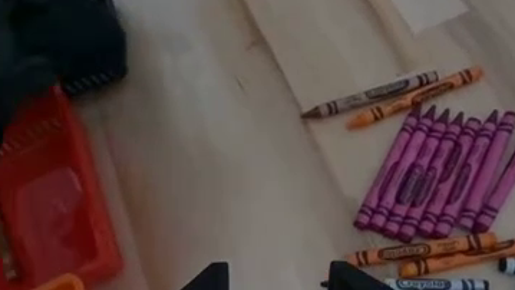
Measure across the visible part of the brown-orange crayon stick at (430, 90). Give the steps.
True size ≈ 9.4 cm
Edge pixels: (347, 125), (482, 70)
Size in the image = √((482 - 347)² + (125 - 70)²) = 146 px
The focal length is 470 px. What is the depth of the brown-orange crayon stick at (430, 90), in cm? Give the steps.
Depth = focal length · true size / size in the image = 470 · 9.4 / 146 = 30.3 cm
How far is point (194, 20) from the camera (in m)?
0.37
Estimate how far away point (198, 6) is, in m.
0.38
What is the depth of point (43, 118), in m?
0.34
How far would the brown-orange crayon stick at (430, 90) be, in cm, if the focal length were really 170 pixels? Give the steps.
Depth = focal length · true size / size in the image = 170 · 9.4 / 146 = 10.9 cm
